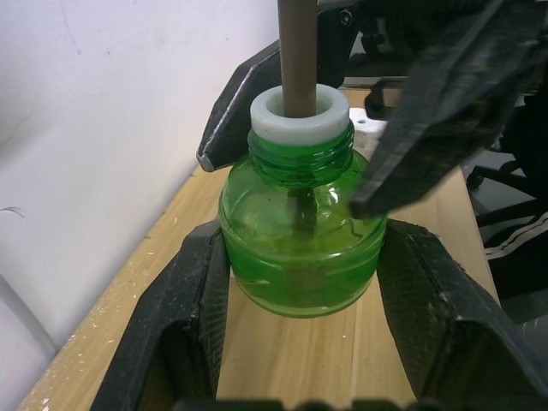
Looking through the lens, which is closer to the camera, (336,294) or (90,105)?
(336,294)

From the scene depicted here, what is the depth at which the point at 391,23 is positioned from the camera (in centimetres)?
10.6

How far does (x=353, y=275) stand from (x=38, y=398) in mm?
235

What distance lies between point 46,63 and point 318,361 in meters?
0.249

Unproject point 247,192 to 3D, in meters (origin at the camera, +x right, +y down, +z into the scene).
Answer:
(-0.006, -0.003, 0.079)

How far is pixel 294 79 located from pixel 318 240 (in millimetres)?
33

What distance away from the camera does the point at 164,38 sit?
317mm

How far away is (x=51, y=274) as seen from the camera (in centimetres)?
22.8

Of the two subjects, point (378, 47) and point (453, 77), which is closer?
point (453, 77)

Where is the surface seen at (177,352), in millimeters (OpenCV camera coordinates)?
(-17, 26, 60)

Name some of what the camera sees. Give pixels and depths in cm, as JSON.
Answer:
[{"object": "bare-wick green bottle", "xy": [301, 243], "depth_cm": 7.4}]

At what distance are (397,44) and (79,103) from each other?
21.4 cm

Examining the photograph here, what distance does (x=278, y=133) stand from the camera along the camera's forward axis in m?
0.067

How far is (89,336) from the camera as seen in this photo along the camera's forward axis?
24.0 centimetres

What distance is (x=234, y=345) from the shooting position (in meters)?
0.227

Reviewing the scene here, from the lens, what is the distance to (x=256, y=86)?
0.092 meters

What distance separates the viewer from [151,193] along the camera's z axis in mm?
330
